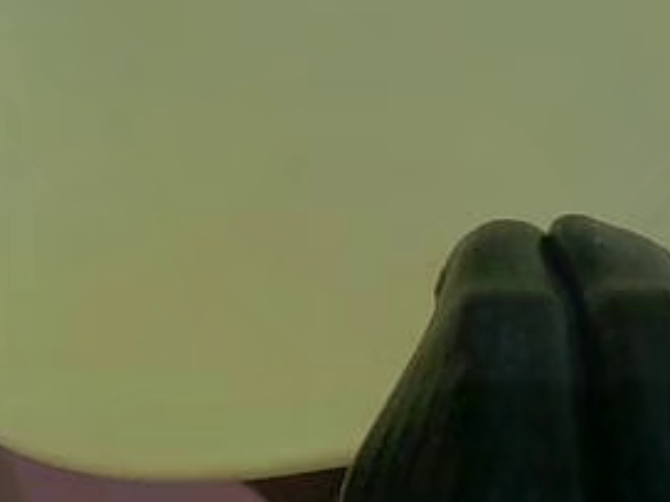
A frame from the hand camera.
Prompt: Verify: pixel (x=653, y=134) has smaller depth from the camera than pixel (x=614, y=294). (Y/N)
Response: N

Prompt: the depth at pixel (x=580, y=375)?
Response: 2.7 inches

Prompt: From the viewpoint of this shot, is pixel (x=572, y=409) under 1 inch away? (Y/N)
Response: N

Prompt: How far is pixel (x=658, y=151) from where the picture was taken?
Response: 4.2 inches

